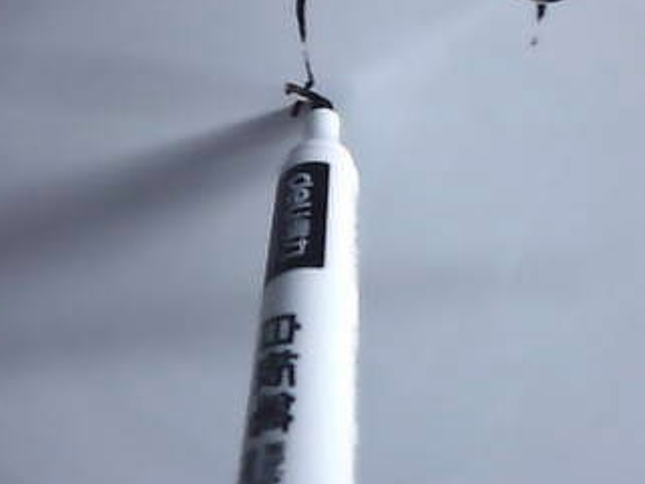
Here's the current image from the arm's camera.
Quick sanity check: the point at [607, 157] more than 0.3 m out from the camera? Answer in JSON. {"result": false}
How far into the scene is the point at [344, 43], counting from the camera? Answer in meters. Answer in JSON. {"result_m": 0.176}
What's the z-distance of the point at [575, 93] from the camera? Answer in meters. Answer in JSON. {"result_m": 0.164}
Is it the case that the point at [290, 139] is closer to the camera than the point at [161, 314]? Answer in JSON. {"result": true}
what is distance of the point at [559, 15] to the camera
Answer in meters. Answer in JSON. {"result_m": 0.156}
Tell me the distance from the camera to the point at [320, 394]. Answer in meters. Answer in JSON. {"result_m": 0.120}
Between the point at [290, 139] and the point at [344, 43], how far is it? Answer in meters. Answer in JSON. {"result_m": 0.028}
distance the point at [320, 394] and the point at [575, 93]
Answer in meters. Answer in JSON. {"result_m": 0.080}
